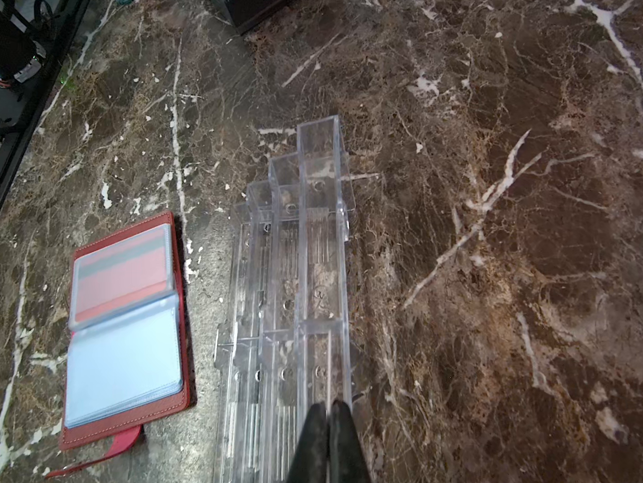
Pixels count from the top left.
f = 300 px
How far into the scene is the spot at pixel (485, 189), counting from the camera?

Somewhere near 0.233 meters.

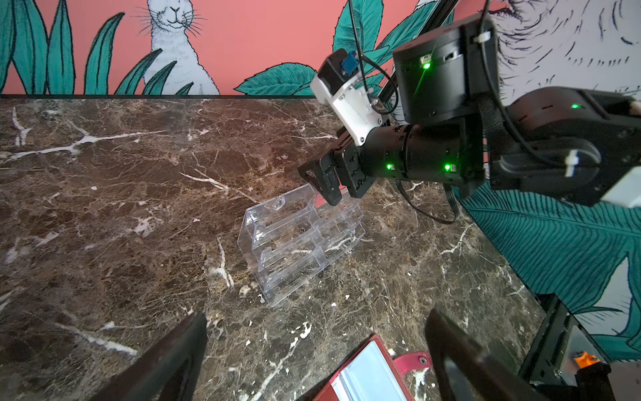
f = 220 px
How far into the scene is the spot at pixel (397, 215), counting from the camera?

Somewhere near 0.511 meters.

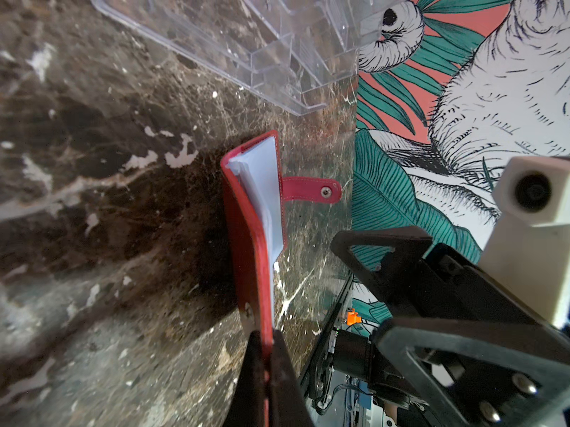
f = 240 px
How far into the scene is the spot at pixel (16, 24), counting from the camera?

Somewhere near 0.058 meters.

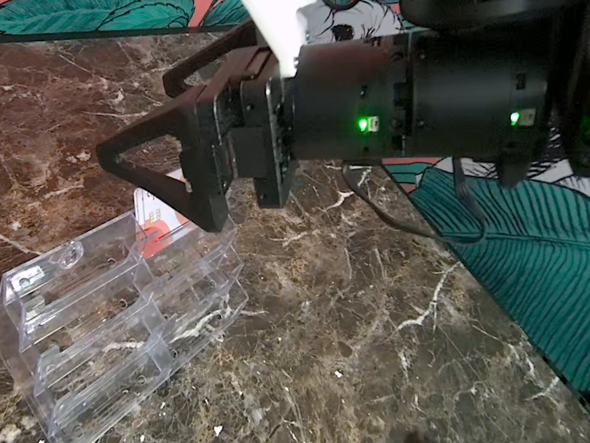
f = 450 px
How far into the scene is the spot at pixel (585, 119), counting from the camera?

Somewhere near 0.202 meters.

